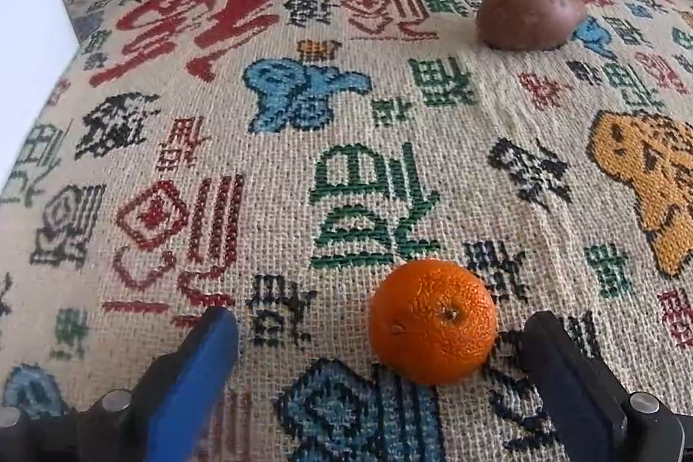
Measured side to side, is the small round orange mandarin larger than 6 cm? nope
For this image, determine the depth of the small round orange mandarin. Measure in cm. 9.7 cm
